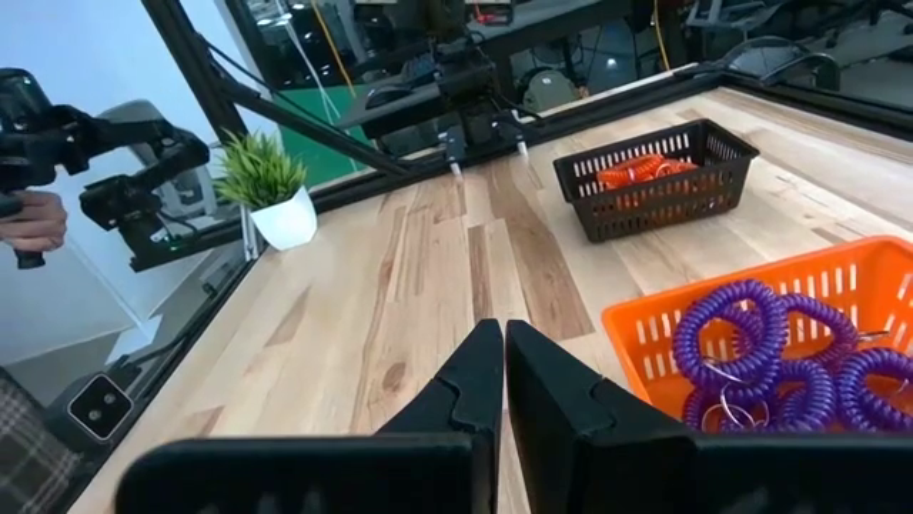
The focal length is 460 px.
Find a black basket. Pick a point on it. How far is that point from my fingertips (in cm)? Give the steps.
Where the fingertips would meet: at (509, 336), depth ≈ 10.9 cm
Black basket: at (671, 193), depth ≈ 39.1 cm
Forward = object depth - fingertip depth = 39.1 - 10.9 = 28.2 cm
Right of the fingertips ≈ 16.4 cm
Down from the fingertips ≈ -7.3 cm
Total distance = √(forward² + right² + down²) = √(28.2² + 16.4² + (-7.3)²) = 33.4 cm
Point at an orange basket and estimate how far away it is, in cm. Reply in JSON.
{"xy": [856, 279], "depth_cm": 24.3}
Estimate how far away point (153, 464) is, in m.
0.034
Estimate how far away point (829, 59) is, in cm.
55.6
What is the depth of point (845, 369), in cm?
21.2
